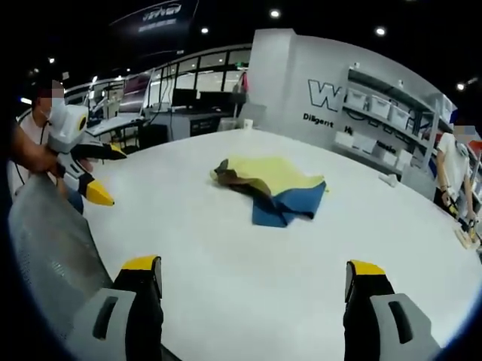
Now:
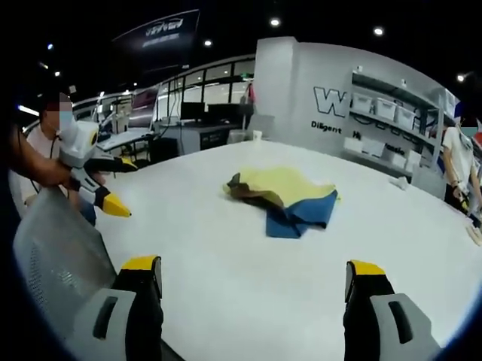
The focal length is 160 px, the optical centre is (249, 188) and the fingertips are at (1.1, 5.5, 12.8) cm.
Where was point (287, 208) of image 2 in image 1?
[274, 197]
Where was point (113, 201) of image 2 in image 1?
[96, 189]
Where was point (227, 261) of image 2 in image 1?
[213, 249]
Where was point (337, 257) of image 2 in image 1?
[325, 250]
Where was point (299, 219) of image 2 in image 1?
[286, 208]
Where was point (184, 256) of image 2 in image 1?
[170, 245]
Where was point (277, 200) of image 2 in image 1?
[265, 188]
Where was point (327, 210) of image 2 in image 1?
[315, 200]
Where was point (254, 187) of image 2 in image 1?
[241, 174]
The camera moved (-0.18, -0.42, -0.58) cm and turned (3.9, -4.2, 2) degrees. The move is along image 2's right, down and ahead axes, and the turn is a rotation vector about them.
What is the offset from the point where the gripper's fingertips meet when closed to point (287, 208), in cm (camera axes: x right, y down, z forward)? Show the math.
Match in image 1: (274, 197)
Lens distortion: small
Corrected for the turn = (274, 197) rotated by (-3.9, 4.2, -2) degrees = (287, 207)
Disparity in y = 207 - 208 = -1 px, too small to triangulate
Depth by eye ~ 32.6 cm
Right of the camera ~ 7.8 cm
Down from the camera ~ 4.3 cm
Offset = (right, down, depth) - fingertips = (7.8, 4.3, 32.6) - (1.1, 5.5, 12.8) = (6.7, -1.2, 19.8) cm
Between the fingers? no
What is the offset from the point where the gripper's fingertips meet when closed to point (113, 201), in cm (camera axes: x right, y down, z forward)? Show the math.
Match in image 1: (96, 189)
Lens distortion: too large to triangulate
Depth by eye ~ 17.0 cm
Right of the camera ~ -20.1 cm
Down from the camera ~ 2.0 cm
Offset = (right, down, depth) - fingertips = (-20.1, 2.0, 17.0) - (1.1, 5.5, 12.8) = (-21.2, -3.5, 4.2) cm
Between the fingers? no
